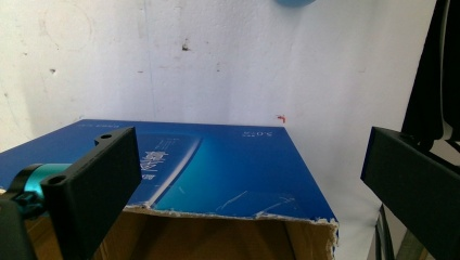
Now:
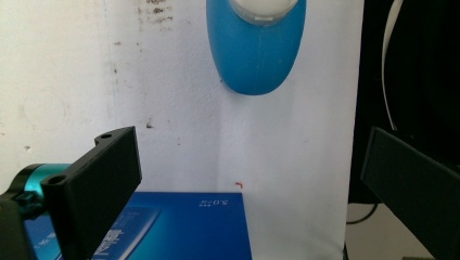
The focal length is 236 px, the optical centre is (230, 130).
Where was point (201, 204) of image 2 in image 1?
[244, 134]
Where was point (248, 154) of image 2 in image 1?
[295, 84]
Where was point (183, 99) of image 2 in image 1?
[225, 15]
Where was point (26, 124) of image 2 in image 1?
[49, 42]
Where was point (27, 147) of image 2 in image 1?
[53, 70]
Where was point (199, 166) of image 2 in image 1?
[239, 96]
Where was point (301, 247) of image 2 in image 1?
[341, 188]
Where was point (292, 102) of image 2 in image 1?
[352, 22]
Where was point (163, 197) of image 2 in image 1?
[201, 128]
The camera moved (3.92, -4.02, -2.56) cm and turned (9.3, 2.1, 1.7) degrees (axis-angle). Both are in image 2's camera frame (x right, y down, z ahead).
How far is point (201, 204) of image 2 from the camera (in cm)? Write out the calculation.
Match in image 1: (244, 134)
Lens distortion: small
Without the rotation = (244, 134) rotated by (-9.3, -2.1, -1.7) degrees = (236, 172)
Shift in x = 236 − 201 = 35 px
Pixels from centre = 236 − 230 = 6 px
Depth = (focal length × move right − pixels from centre × move ahead) ÷ shift = (236 × 3.92 − 6 × (-2.56)) ÷ 35 = (925.12 − (-15.36)) ÷ 35 = 940.48 ÷ 35 = 26.9 cm
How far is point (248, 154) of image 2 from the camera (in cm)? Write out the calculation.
Match in image 1: (295, 84)
Lens distortion: small
Without the rotation = (295, 84) rotated by (-9.3, -2.1, -1.7) degrees = (284, 121)
Shift in x = 284 − 248 = 36 px
Pixels from centre = 284 − 230 = 54 px
Depth = (focal length × move right − pixels from centre × move ahead) ÷ shift = (236 × 3.92 − 54 × (-2.56)) ÷ 36 = (925.12 − (-138.24)) ÷ 36 = 1063.36 ÷ 36 = 29.5 cm
